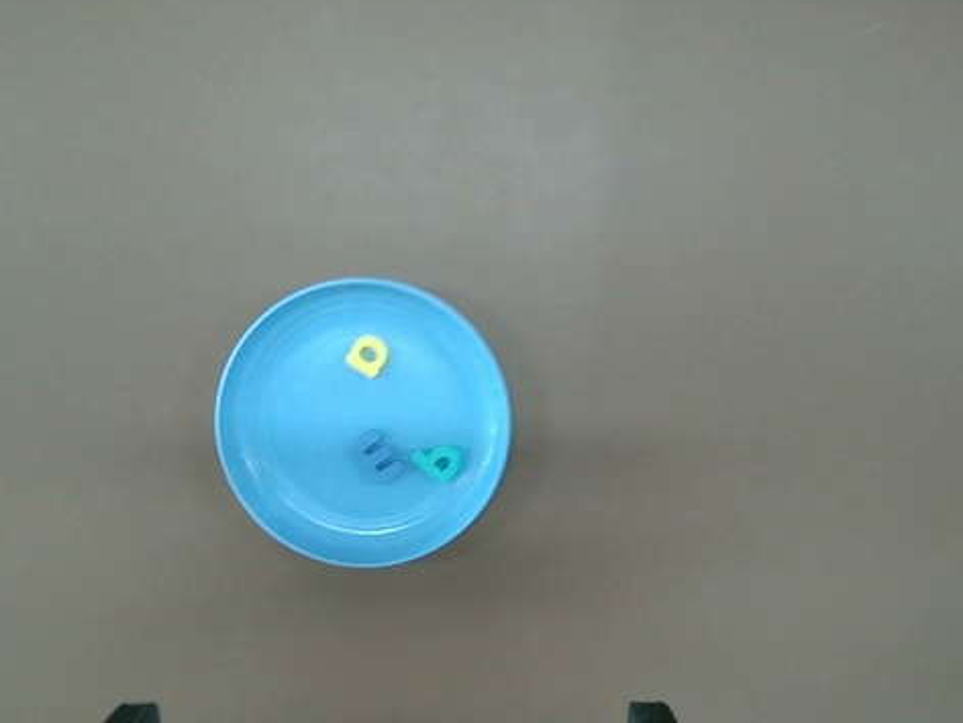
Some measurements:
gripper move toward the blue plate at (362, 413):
4.9 centimeters left, then 3.4 centimeters up, then 38.8 centimeters forward
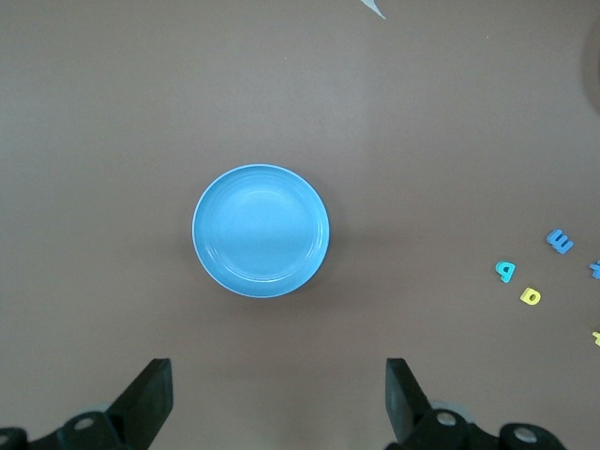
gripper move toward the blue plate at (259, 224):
5.5 centimeters left, then 3.6 centimeters up, then 38.1 centimeters forward
